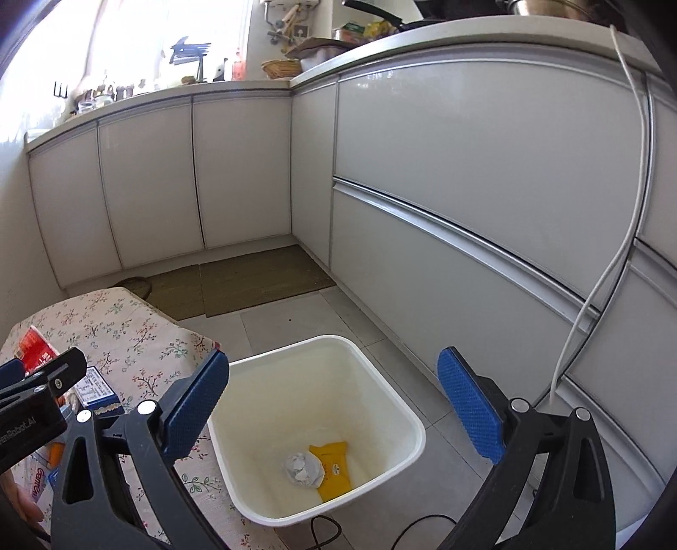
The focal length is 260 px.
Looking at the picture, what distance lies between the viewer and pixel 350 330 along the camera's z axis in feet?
2.569

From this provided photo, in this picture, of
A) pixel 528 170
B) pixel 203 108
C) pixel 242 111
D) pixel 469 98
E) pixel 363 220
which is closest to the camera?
pixel 528 170

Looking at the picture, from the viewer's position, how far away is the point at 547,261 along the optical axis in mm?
263

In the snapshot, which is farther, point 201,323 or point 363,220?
point 201,323

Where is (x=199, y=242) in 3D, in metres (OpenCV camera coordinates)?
(-0.574, -0.163, 0.997)

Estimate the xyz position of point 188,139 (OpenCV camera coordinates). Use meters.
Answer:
(-0.550, -0.532, 0.767)

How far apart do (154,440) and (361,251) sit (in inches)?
26.52

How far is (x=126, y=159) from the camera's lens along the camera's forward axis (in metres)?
0.666

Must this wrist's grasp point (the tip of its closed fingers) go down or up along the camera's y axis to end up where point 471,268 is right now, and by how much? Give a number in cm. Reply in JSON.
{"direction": "up", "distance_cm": 5.6}

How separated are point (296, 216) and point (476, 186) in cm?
85.3

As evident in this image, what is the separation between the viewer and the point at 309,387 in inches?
15.78

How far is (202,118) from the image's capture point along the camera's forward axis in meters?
0.751

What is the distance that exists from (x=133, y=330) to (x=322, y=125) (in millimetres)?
755

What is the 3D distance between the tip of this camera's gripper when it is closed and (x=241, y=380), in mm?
263

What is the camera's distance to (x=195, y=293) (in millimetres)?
896

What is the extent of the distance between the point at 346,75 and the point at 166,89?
66.1cm

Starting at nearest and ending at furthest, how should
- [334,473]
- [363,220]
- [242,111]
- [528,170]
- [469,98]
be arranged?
[528,170] < [469,98] < [334,473] < [363,220] < [242,111]

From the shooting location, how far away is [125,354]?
30.8cm

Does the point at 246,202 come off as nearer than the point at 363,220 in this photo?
No

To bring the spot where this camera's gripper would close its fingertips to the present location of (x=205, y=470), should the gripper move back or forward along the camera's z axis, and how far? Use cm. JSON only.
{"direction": "forward", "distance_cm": 6.5}

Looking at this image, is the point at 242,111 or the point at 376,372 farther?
the point at 242,111

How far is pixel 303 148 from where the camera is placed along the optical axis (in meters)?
0.880

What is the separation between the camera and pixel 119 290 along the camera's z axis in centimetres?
44.2

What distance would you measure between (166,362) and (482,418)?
390 millimetres

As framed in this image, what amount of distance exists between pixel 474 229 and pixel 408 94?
0.971 ft

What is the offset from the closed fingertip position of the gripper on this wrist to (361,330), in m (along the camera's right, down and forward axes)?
(0.083, 0.117, 0.656)

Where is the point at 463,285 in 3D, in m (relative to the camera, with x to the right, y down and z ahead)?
(0.225, 0.008, 0.414)
